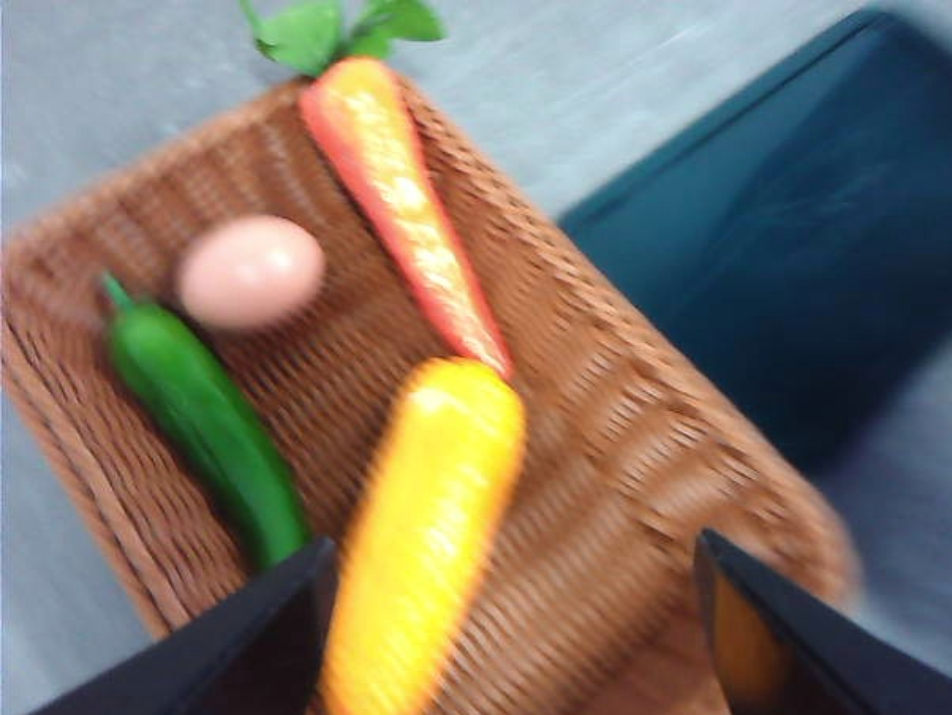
- the cucumber seen at (204, 418) depth along approach from the jaw tips: 15.0 centimetres.
- finger-to-carrot seen at (402, 198) gap: 20.3 centimetres.
- hand lateral shift for the cucumber seen at (204, 418): 12.2 centimetres to the left.
- sideways offset of the basket seen at (633, 475) from fingertips: 4.6 centimetres to the right.
- forward gap from the fingertips along the gripper's pointing direction to the basket seen at (633, 475): 15.6 centimetres.
